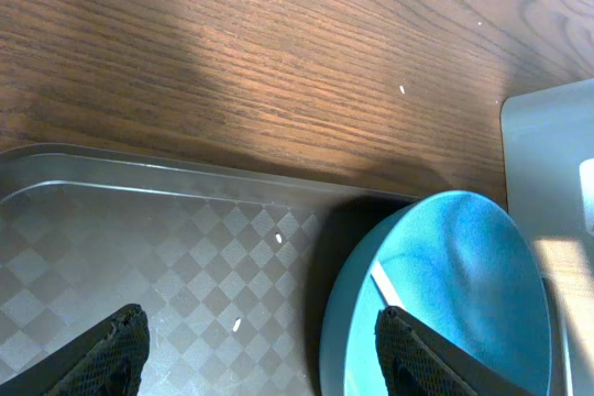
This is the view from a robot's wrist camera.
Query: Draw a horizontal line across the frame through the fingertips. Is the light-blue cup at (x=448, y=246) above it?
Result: Yes.
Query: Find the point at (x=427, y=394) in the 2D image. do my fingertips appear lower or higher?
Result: Higher.
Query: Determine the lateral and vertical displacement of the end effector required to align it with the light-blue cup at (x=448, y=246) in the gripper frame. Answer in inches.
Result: 5.7 in to the right, 3.2 in down.
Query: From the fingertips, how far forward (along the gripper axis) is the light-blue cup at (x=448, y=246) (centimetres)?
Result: Approx. 15.9 cm.
